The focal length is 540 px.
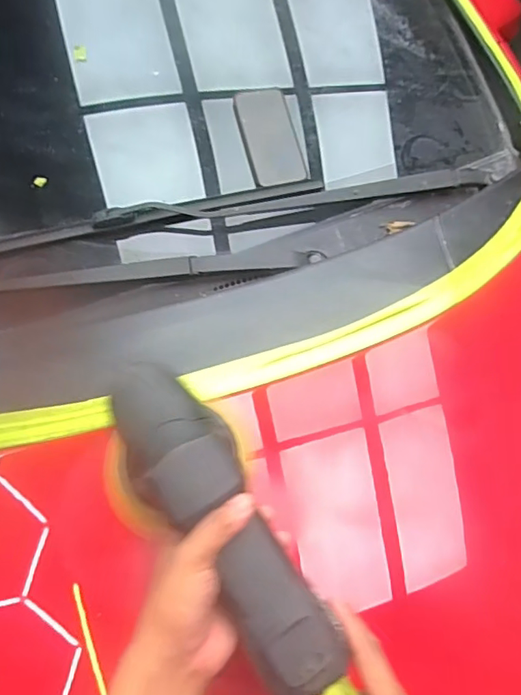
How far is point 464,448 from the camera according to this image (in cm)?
105.7

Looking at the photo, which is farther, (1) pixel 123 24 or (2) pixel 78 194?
(1) pixel 123 24

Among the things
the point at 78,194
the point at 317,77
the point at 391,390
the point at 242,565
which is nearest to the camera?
the point at 242,565

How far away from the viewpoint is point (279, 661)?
14.69 inches

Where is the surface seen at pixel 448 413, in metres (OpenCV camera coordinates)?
(0.386, 0.135, 1.099)

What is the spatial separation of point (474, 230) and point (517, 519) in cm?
52.5

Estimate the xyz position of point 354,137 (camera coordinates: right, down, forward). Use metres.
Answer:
(0.350, -0.785, 2.001)

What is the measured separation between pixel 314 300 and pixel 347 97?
5.138ft

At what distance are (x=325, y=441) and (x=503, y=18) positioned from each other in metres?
1.157

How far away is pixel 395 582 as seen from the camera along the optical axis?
1.336m

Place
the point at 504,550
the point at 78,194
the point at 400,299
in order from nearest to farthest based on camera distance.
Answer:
the point at 400,299, the point at 78,194, the point at 504,550

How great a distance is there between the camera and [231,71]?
260.4cm

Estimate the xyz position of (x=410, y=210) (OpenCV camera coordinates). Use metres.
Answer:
(0.226, -0.206, 0.804)

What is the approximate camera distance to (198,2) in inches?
95.80

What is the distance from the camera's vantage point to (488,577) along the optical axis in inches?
37.26

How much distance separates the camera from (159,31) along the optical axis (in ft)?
7.301

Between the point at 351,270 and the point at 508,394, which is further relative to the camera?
the point at 508,394

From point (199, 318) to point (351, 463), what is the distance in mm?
954

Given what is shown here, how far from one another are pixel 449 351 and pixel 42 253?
2.619ft

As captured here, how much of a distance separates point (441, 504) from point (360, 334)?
83.9 centimetres

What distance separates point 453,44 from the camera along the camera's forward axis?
946mm

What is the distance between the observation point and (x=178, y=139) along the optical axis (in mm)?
2204

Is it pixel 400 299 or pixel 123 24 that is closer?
pixel 400 299
